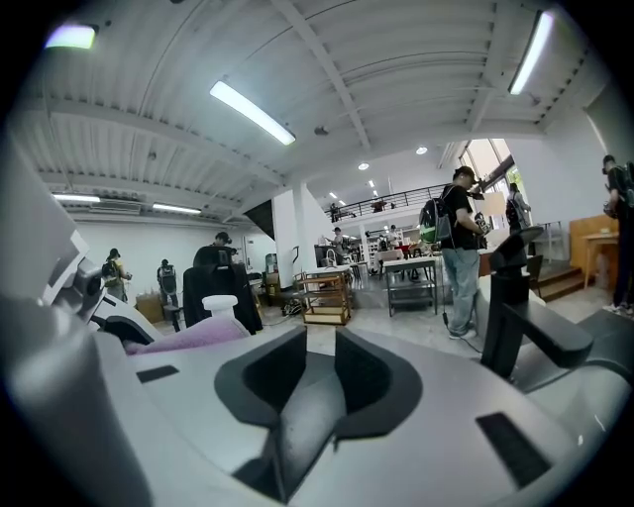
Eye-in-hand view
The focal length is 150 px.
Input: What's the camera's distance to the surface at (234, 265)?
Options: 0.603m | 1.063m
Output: 1.063m
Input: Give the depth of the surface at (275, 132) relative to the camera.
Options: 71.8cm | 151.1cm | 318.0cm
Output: 151.1cm
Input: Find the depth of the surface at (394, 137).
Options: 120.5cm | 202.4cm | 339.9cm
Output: 202.4cm
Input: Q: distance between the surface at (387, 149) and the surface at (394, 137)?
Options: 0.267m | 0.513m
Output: 0.267m
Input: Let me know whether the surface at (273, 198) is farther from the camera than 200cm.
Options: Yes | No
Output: Yes
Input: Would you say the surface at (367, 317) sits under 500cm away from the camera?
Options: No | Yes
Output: Yes
